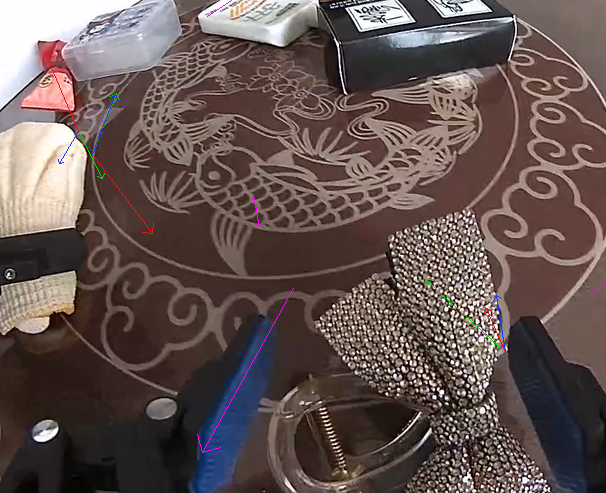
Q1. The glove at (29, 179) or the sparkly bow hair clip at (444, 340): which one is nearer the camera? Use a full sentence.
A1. Of the glove at (29, 179) and the sparkly bow hair clip at (444, 340), the shallower in depth is the sparkly bow hair clip.

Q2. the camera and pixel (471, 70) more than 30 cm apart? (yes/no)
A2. No.

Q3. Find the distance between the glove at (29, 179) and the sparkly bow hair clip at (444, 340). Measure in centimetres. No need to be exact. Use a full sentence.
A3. The distance separating the glove at (29, 179) and the sparkly bow hair clip at (444, 340) is roughly 19 cm.

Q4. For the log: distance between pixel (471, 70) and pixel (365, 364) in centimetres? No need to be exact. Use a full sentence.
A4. The segment joining pixel (471, 70) and pixel (365, 364) has a length of 18 cm.

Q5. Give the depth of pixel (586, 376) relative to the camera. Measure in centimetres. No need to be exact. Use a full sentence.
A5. The camera is separated from pixel (586, 376) by 7 cm.

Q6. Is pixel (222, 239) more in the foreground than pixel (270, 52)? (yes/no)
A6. Yes.

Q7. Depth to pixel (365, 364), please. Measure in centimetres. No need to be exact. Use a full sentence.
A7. Looking through the camera, pixel (365, 364) is about 10 cm away.

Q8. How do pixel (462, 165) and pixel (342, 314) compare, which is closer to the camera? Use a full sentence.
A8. Of the two, pixel (462, 165) and pixel (342, 314), the one nearest the camera is pixel (342, 314).

